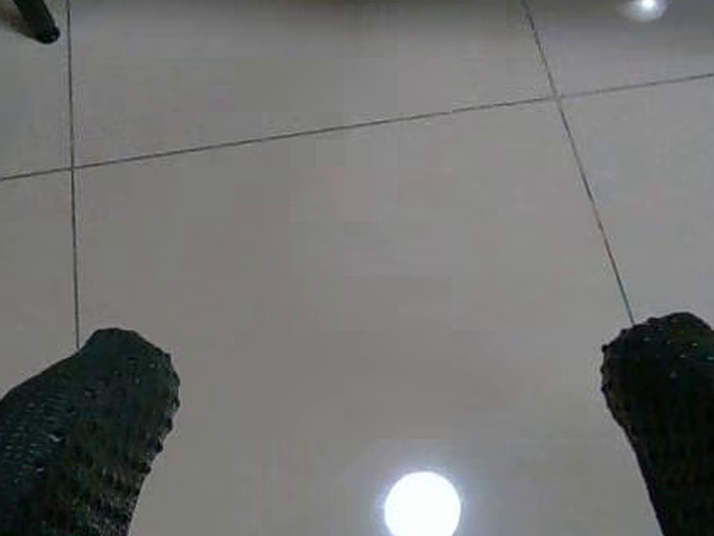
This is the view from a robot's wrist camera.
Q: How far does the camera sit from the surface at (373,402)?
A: 665 mm, roughly.
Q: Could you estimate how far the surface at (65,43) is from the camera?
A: Approximately 845 mm.
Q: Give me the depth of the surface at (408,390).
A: Around 671 mm.
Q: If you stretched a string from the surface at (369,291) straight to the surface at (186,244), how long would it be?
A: About 206 mm apart.
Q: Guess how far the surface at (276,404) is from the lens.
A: The camera is 664 mm from the surface at (276,404).
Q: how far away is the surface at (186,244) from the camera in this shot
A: Its depth is about 737 mm.
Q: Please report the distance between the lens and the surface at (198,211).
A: It's roughly 753 mm from the lens.
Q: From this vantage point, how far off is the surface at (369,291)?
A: The depth is 715 mm.
